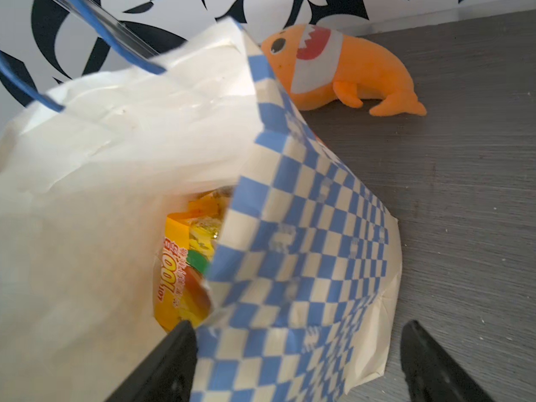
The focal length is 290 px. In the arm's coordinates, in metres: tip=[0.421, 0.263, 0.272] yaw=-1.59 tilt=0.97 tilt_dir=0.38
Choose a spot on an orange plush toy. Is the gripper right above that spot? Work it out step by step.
Orange plush toy: at (328, 66)
Going straight down, the gripper lands at: (421, 311)
Error right in the image ≈ -0.054 m
Error up in the image ≈ 0.246 m
Image right, in the arm's axes = (cos(yaw), sin(yaw)) = (cos(-1.59), sin(-1.59)) = (-0.019, -1.000)
Image up, in the arm's axes = (-sin(yaw), cos(yaw)) = (1.000, -0.019)
Move = error right × image right + error up × image up = -0.054 × (-0.019, -1.000) + 0.246 × (1.000, -0.019) = (0.247, 0.049) m
Target = tip + move = (0.421, 0.263) + (0.247, 0.049) = (0.668, 0.312) m
Distance to move = √(0.247² + 0.049²) = 0.252 m
Lined up (within 0.02 m)? 0.252 ≥ 0.02, so no
